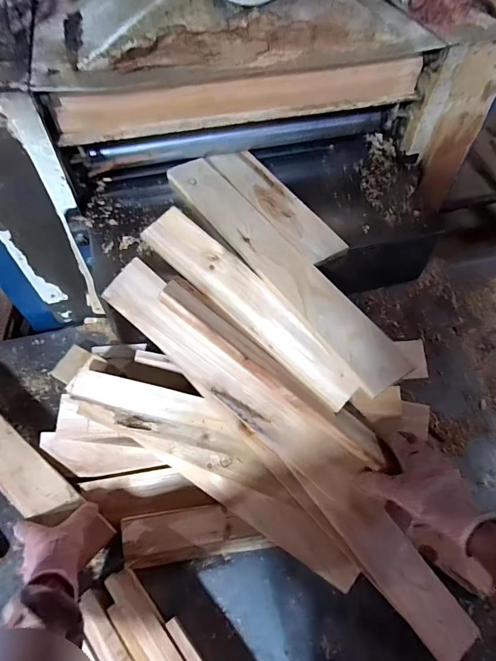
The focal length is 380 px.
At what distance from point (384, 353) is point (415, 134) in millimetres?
418

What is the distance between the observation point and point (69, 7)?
572mm

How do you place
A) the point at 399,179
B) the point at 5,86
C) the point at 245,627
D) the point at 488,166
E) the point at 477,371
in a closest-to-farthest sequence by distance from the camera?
the point at 5,86 → the point at 245,627 → the point at 399,179 → the point at 477,371 → the point at 488,166

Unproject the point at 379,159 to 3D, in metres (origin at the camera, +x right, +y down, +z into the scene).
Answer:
(0.234, -0.304, 0.678)

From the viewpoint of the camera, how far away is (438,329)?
81.0cm

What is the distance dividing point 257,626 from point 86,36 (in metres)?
0.816

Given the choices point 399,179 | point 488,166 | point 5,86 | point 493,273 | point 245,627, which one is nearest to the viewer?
point 5,86

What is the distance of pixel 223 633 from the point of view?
518mm

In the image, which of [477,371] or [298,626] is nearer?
[298,626]

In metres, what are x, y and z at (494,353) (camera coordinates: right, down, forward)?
(0.504, 0.047, 0.778)

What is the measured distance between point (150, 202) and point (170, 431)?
357 mm

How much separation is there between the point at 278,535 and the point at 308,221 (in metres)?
0.463

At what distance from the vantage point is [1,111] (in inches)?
17.46

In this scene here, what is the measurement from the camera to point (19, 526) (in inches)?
21.30

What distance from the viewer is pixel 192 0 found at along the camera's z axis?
0.454 metres

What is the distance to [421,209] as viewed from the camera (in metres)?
0.612

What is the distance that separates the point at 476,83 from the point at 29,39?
648 mm

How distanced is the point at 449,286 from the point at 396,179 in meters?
0.333

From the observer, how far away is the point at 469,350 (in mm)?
775

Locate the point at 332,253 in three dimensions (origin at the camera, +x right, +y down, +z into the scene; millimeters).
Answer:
(120, -108, 538)

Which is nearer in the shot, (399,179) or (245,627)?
(245,627)

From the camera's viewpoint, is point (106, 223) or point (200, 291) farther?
point (106, 223)

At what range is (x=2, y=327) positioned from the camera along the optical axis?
1051 millimetres
